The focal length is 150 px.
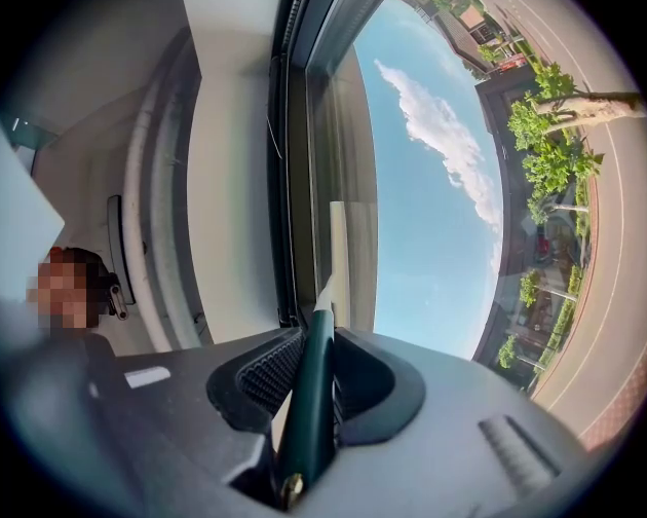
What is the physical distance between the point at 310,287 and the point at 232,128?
52.7cm

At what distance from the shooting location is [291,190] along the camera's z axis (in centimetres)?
31.8

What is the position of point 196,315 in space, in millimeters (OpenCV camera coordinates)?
(-607, 271, 600)

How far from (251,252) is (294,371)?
404mm

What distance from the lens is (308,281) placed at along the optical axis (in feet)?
1.29

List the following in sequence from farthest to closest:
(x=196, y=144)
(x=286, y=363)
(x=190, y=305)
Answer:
(x=190, y=305)
(x=196, y=144)
(x=286, y=363)

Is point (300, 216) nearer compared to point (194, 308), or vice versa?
point (300, 216)

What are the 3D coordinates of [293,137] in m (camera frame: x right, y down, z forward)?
(-0.070, -0.281, 0.300)

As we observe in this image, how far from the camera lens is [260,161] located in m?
0.39

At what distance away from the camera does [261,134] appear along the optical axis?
375 mm

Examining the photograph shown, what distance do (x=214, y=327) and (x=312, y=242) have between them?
422 millimetres

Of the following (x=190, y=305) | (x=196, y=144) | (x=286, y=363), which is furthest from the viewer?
(x=190, y=305)

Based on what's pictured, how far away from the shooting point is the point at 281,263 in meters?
0.36

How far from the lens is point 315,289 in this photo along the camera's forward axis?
0.42 m

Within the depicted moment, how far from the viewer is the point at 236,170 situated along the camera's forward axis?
0.38 m

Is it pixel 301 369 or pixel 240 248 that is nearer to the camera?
pixel 301 369

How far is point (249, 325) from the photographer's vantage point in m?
0.46

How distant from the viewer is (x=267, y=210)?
1.395ft

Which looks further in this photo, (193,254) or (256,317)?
(256,317)

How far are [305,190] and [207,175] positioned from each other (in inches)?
11.65

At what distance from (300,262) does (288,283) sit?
0.06m

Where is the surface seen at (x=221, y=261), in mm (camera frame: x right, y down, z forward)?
(-296, 8, 404)

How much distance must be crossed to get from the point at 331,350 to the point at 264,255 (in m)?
0.40
